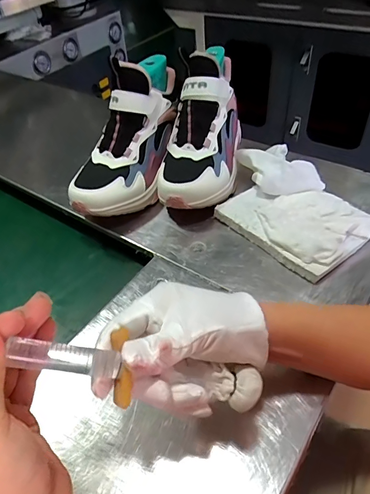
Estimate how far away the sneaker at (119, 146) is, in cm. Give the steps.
Edge pixels: (145, 58), (111, 216)
True size across the view ≈ 21.6 cm
Size in pixels = √((145 - 111)² + (216 - 58)²) = 162 px
Focal length ≈ 370 px
Depth = focal length × true size / size in pixels = 370 × 21.6 / 162 = 49.3 cm
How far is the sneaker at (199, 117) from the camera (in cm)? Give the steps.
Edge pixels: (217, 45), (192, 209)
True size across the view ≈ 22.8 cm
Size in pixels = √((217 - 192)² + (209 - 45)²) = 166 px
Depth = focal length × true size / size in pixels = 370 × 22.8 / 166 = 50.8 cm
